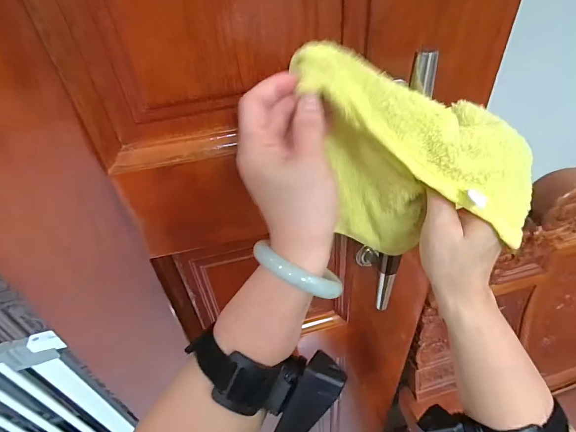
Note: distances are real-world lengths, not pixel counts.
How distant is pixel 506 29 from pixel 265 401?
0.348m

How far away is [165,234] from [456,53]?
314 millimetres

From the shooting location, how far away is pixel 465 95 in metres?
0.311

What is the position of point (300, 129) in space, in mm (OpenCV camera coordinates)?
(9, -59, 229)

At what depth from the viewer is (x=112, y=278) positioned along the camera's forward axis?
0.322 m

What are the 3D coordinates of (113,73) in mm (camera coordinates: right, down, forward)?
(-126, -103, 242)

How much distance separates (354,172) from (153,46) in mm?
187

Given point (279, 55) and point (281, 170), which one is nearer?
point (281, 170)

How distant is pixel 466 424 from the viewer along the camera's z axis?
0.910 feet

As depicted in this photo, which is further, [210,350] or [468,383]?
[468,383]

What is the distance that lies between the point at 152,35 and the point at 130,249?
188 millimetres

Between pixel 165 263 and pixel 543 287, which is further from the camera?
pixel 543 287

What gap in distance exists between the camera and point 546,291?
2.173ft

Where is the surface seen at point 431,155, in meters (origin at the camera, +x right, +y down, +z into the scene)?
(0.101, -0.042, 0.236)

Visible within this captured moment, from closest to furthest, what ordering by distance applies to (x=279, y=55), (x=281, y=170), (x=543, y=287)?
(x=281, y=170), (x=279, y=55), (x=543, y=287)

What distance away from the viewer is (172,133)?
0.287m

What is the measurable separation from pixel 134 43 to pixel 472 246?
279 mm

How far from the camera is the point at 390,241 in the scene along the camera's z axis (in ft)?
1.023

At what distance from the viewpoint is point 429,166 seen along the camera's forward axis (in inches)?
9.32

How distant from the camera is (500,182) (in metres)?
0.238

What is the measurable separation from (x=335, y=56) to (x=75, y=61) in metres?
0.177

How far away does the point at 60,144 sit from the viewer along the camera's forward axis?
9.85 inches

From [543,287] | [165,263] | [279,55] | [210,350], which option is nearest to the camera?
[210,350]
